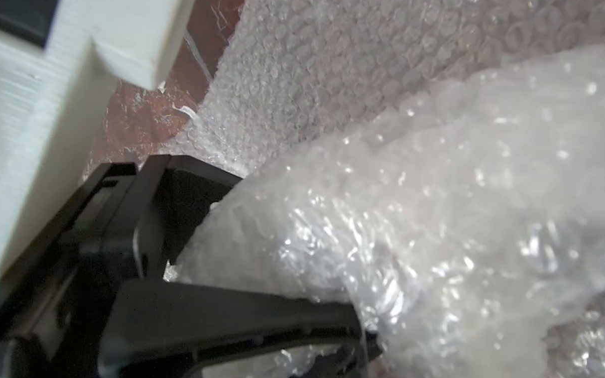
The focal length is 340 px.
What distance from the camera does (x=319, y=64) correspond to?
0.200 metres

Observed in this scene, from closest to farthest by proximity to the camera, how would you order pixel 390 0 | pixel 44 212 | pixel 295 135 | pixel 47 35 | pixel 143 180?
pixel 47 35
pixel 44 212
pixel 143 180
pixel 390 0
pixel 295 135

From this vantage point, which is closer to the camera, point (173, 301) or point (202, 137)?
point (173, 301)

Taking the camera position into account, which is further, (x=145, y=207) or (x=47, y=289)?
(x=145, y=207)

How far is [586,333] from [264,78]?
0.212 metres

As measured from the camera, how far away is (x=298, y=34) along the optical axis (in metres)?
0.211

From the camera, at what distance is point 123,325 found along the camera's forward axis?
0.080 metres

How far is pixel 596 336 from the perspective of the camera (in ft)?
0.383

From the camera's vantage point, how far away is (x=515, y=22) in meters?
0.133

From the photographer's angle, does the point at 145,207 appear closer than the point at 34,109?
No

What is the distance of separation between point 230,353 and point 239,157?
0.577 feet

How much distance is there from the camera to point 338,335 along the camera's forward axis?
0.309 feet

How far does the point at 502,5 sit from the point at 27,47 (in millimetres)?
161

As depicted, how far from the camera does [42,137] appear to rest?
85 mm

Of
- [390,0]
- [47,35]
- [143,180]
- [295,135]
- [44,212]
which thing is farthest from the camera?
[295,135]

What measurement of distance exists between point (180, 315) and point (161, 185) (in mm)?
62

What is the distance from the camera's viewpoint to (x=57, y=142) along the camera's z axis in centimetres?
9.0

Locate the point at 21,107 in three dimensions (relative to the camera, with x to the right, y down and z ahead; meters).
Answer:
(-0.069, -0.019, 0.092)

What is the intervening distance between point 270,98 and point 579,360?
0.204 m

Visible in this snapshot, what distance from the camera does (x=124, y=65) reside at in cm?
8.7

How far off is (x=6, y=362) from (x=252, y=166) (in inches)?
6.98

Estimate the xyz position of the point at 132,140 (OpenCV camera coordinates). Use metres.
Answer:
(-0.164, -0.044, 0.353)

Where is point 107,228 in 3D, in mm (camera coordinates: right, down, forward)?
(-56, 11, 106)
